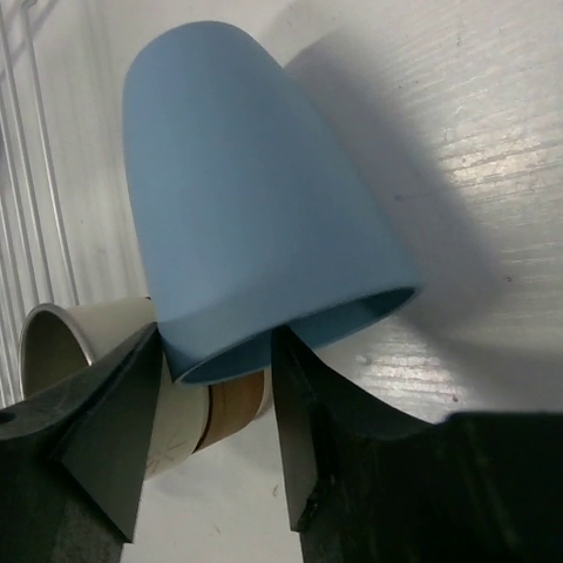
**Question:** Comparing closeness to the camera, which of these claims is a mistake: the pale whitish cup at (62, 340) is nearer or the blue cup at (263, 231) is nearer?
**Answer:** the pale whitish cup is nearer

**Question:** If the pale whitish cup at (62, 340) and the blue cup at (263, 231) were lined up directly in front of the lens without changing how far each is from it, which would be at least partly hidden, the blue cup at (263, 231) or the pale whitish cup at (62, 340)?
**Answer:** the pale whitish cup

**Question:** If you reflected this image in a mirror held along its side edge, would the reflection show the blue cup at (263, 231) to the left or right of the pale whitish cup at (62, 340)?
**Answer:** left

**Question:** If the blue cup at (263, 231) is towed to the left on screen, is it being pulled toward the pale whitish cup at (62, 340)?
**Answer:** yes

